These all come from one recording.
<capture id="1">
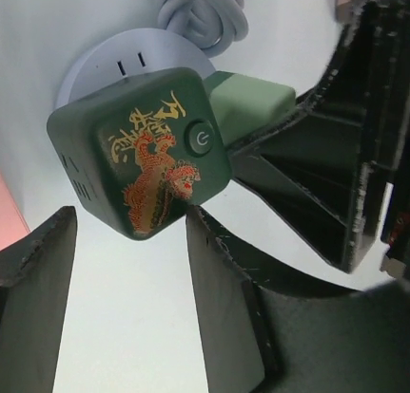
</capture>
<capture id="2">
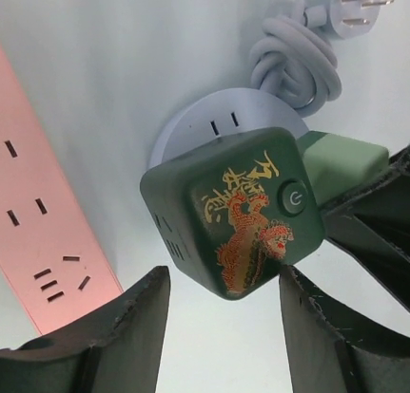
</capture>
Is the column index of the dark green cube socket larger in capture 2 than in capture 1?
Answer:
Yes
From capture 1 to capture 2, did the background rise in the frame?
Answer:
No
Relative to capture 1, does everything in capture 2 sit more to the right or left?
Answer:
Right
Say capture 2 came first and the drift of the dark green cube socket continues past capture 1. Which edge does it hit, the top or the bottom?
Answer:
The top
